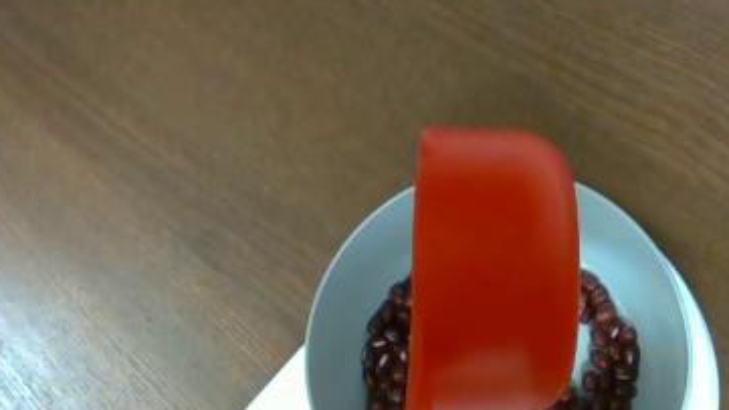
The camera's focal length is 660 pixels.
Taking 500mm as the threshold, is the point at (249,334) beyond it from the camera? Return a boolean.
False
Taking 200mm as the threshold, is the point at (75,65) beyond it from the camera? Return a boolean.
True
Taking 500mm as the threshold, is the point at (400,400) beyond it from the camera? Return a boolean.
False
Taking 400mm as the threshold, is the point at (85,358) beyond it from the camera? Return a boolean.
False
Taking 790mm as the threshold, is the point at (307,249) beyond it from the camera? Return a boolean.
False
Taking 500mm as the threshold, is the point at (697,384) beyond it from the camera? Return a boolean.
False
